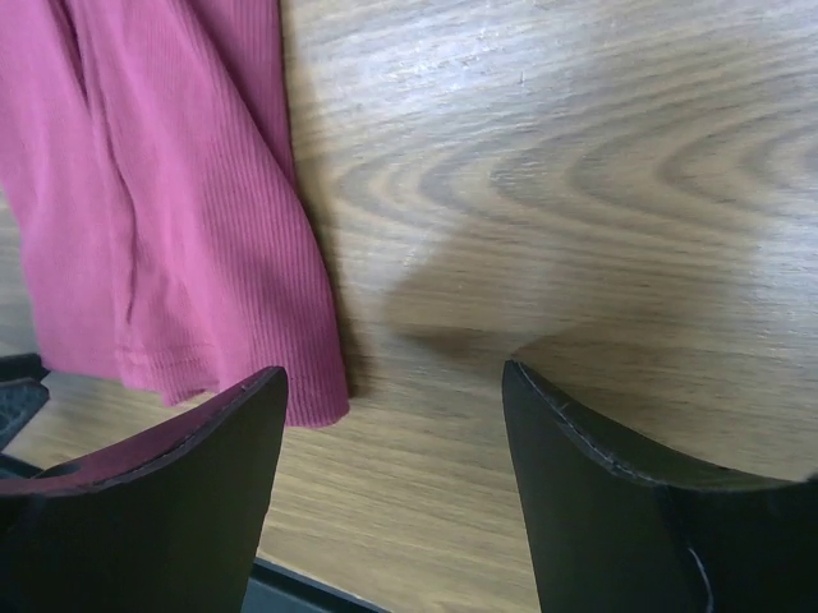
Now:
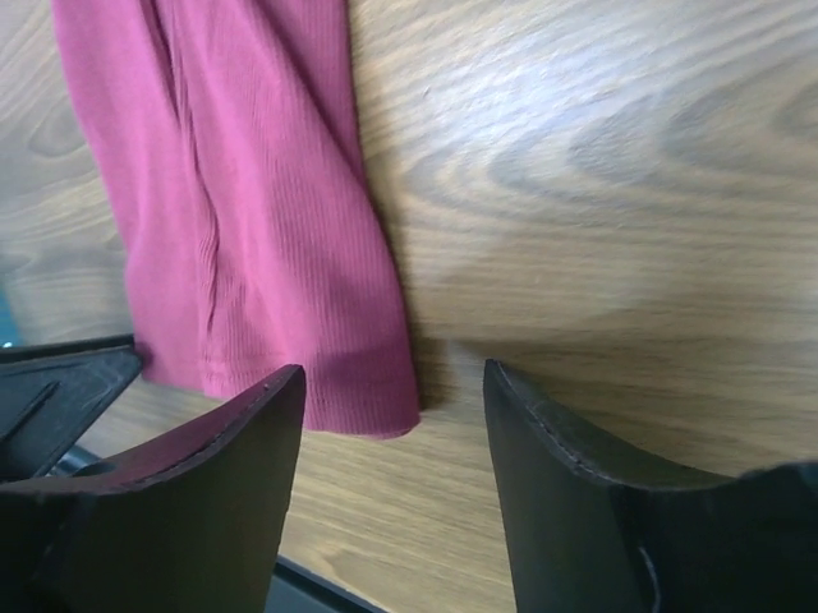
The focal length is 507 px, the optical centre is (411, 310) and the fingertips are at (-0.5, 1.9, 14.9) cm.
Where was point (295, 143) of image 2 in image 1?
[227, 146]
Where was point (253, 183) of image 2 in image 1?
[179, 178]
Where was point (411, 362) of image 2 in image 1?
[340, 356]
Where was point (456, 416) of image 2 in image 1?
[383, 404]
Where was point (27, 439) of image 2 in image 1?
out of view
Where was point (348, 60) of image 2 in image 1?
[280, 63]
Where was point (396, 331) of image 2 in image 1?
[328, 328]
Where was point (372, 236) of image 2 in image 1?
[305, 239]
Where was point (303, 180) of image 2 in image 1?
[235, 183]
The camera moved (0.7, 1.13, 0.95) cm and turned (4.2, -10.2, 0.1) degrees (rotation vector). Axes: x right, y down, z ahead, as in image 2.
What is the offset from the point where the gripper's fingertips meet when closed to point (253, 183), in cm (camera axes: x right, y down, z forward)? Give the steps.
In image 1: (179, 178)
Lens distortion: small
With the camera's turn undone = (179, 178) rotated by (-4.2, 10.2, -0.1) degrees = (283, 224)
Disparity in y = 224 - 183 = 41 px
Pixels from centre = 224 - 310 = -86 px
Depth = (focal length * move down - pixels from centre * move ahead) / disparity = (507 * 1.13 - (-86) * 0.95) / 41 = (572.91 - (-81.7)) / 41 = 654.61 / 41 = 16.0 cm
Right of the camera = (x - centre x) * depth / focal length = (253 - 411) * 16.0 / 507 = -5.0 cm
Down from the camera = (y - centre y) * depth / focal length = (183 - 310) * 16.0 / 507 = -4.0 cm
Offset = (right, down, depth) - fingertips = (-5.0, -4.0, 16.0) - (-0.5, 1.9, 14.9) = (-4.5, -5.9, 1.1) cm
Is that point where the fingertips would close? no
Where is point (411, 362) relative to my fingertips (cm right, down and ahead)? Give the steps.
In image 1: (340, 356)
Lens distortion: small
With the camera's turn undone = (340, 356) rotated by (-4.2, 10.2, -0.1) degrees = (431, 393)
Disparity in y = 393 - 362 = 31 px
Pixels from centre = 393 - 310 = 83 px
Depth = (focal length * move down - pixels from centre * move ahead) / disparity = (507 * 1.13 - 83 * 0.95) / 31 = (572.91 - 78.85) / 31 = 494.06 / 31 = 15.9 cm
Right of the camera = (x - centre x) * depth / focal length = (411 - 411) * 15.9 / 507 = 0.0 cm
Down from the camera = (y - centre y) * depth / focal length = (362 - 310) * 15.9 / 507 = 1.6 cm
Offset = (right, down, depth) - fingertips = (0.0, 1.6, 15.9) - (-0.5, 1.9, 14.9) = (0.5, -0.3, 1.0) cm
Is that point where the fingertips would close? maybe
